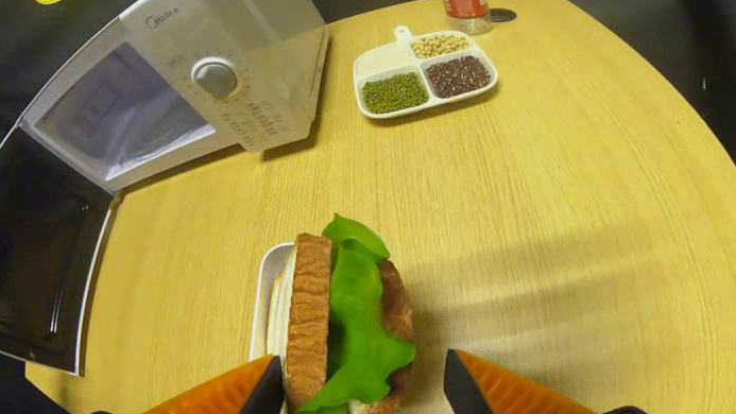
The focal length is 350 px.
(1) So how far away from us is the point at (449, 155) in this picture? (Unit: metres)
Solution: 0.309
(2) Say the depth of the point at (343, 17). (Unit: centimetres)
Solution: 58.0
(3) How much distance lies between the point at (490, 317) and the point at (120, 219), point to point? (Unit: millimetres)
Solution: 576
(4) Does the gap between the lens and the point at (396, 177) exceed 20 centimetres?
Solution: yep
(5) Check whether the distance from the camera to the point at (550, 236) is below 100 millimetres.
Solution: nope
